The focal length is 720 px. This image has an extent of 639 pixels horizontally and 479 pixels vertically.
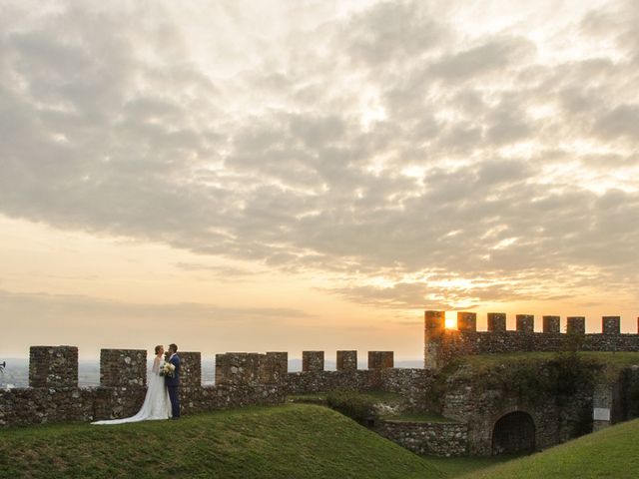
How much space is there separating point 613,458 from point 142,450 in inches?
429

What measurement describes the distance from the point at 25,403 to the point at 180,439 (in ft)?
12.2

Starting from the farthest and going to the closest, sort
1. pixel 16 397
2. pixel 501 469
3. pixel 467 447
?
pixel 467 447 > pixel 501 469 > pixel 16 397

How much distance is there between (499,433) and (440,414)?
3.99m

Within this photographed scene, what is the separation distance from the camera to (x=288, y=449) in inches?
790

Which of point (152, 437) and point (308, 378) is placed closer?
point (152, 437)

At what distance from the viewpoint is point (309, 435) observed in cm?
2211

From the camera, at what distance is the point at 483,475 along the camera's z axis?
18844mm

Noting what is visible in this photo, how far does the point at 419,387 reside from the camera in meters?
32.9

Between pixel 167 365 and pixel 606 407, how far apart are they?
21.2 meters

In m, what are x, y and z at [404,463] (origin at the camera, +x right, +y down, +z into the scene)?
(2.72, 7.14, 23.00)

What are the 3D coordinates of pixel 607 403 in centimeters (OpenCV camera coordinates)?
(1267, 722, 3175)

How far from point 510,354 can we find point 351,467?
1766 centimetres

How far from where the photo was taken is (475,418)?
3072cm

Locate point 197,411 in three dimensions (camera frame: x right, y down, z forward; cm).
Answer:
(-357, 503, 2108)

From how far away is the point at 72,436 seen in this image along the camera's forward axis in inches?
618

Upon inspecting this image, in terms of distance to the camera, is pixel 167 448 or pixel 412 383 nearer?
pixel 167 448

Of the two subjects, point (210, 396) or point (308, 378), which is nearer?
point (210, 396)

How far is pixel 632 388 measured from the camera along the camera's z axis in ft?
108

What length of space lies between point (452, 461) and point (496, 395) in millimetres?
4523

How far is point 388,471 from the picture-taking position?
21594 millimetres

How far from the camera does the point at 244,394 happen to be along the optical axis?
920 inches

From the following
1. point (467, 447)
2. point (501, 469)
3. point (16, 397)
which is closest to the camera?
point (16, 397)
